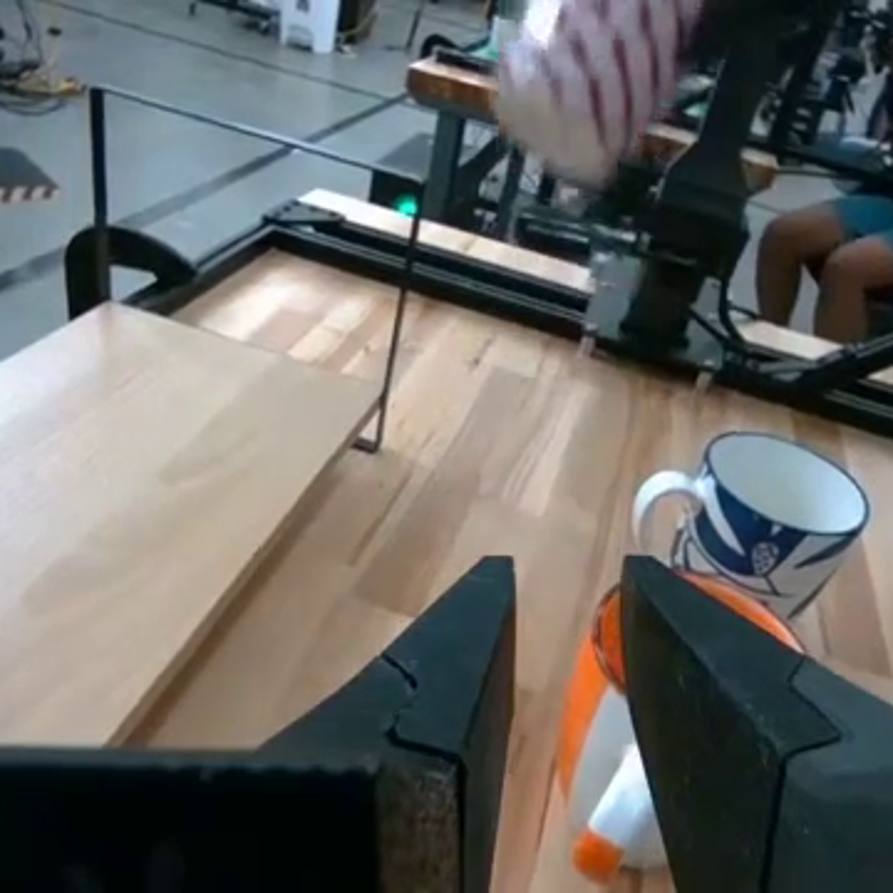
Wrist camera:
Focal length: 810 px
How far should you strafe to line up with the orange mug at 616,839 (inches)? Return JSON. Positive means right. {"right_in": 1.0}
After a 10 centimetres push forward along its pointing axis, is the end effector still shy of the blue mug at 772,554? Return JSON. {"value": true}
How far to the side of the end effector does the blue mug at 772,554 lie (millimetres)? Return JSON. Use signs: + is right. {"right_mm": 117}
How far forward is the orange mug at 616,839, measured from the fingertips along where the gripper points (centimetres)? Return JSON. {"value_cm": 10.5}
